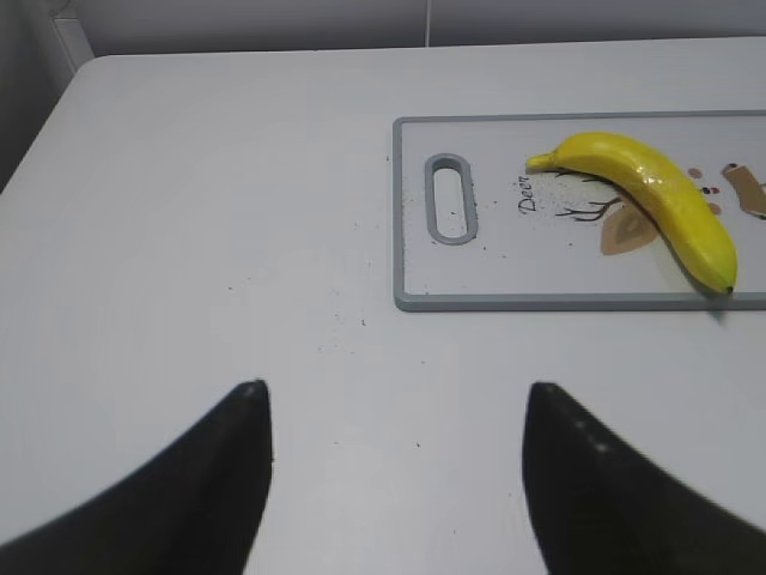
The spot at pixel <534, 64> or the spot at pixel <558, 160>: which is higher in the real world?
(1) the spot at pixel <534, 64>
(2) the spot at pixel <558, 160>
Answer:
(2) the spot at pixel <558, 160>
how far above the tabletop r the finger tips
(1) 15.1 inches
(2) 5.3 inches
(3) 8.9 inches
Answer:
(3) 8.9 inches
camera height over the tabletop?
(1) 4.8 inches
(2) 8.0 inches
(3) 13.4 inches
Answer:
(3) 13.4 inches
